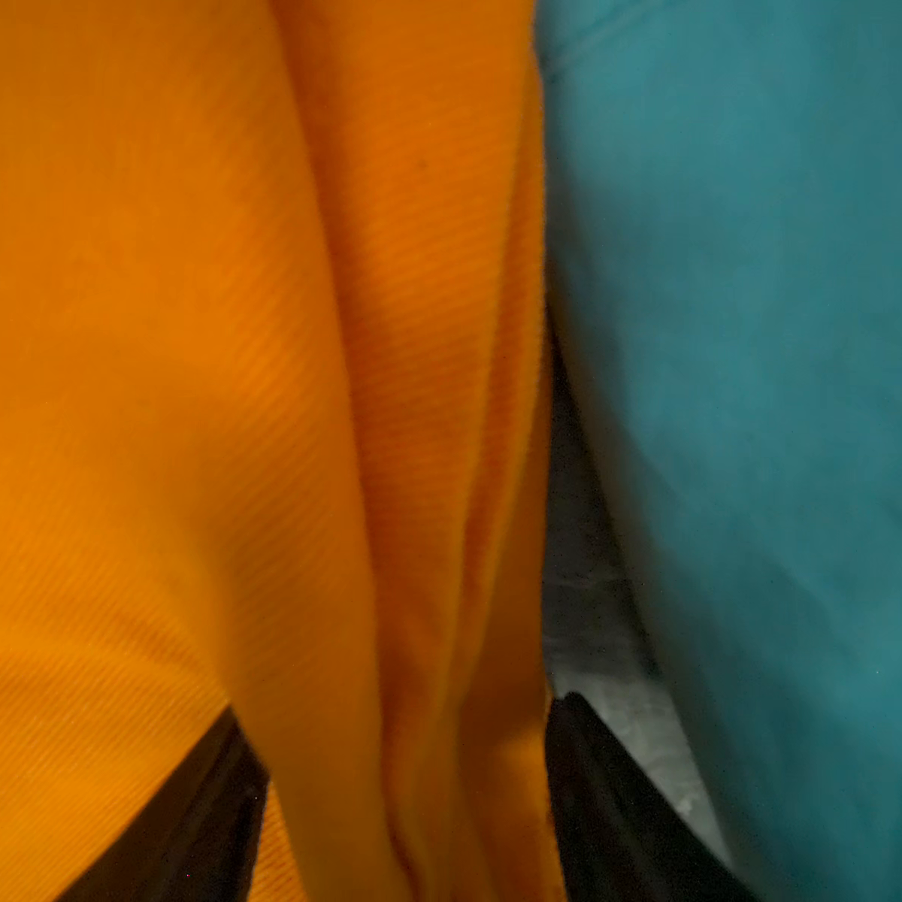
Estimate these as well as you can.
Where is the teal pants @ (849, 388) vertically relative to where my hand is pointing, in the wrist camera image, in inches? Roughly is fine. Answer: 3 in up
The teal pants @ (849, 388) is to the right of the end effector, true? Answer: Yes
